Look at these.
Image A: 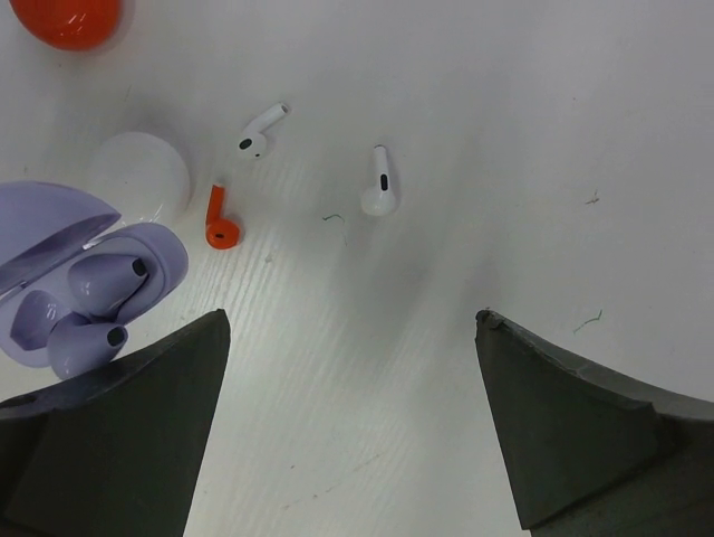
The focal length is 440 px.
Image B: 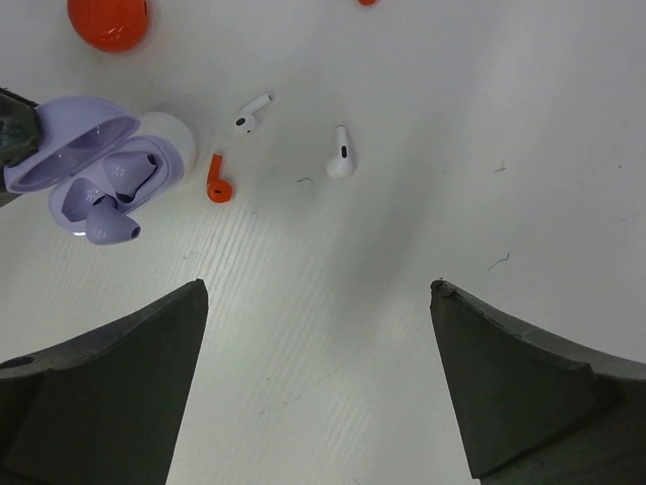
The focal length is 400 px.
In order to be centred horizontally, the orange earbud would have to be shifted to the right.
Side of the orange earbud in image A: left.
